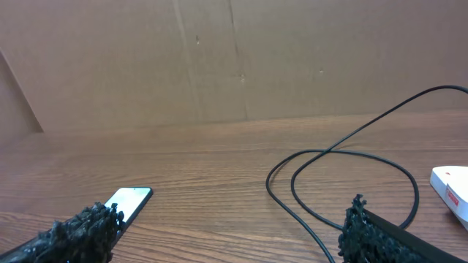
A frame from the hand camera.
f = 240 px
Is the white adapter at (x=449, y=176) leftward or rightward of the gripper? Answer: right
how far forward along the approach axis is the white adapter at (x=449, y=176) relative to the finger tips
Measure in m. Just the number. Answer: 0.187
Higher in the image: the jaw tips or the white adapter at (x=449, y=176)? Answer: the white adapter at (x=449, y=176)
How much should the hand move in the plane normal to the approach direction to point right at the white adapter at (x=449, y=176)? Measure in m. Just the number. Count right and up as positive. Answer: [0.284, -0.112]
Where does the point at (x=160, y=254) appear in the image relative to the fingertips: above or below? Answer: below
